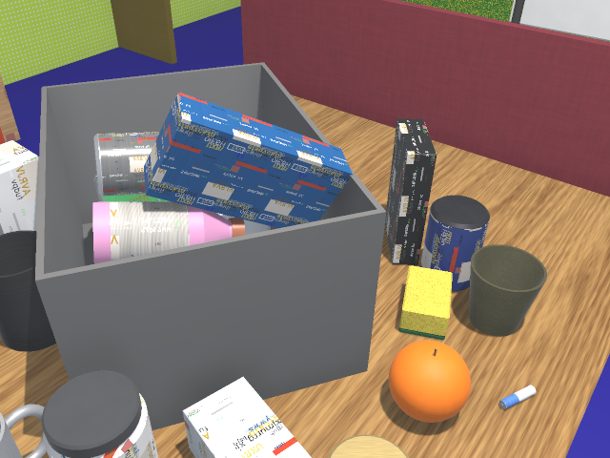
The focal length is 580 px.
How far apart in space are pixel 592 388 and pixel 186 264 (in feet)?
1.548

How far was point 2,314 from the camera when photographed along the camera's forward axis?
2.092 ft

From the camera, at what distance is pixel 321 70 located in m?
1.201

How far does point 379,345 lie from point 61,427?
0.376 m

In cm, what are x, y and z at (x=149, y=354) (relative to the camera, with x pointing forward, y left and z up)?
(52.8, 14.3, -11.5)

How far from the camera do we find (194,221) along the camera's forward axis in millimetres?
560

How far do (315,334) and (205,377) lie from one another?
0.118m

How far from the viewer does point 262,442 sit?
20.18 inches

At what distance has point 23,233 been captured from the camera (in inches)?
26.42

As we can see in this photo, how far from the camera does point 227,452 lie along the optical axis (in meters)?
0.504

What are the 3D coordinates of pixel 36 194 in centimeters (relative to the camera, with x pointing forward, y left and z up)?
(69.8, 32.6, 4.2)

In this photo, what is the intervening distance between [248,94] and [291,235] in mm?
401

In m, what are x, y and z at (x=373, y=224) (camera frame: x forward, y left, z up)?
(0.531, -0.063, 0.004)

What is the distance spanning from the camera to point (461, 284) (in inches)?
29.81

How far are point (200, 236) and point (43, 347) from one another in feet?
0.886

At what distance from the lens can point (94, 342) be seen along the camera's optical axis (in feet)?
1.635

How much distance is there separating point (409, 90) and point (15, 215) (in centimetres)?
72.5

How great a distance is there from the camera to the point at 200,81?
80.8 centimetres
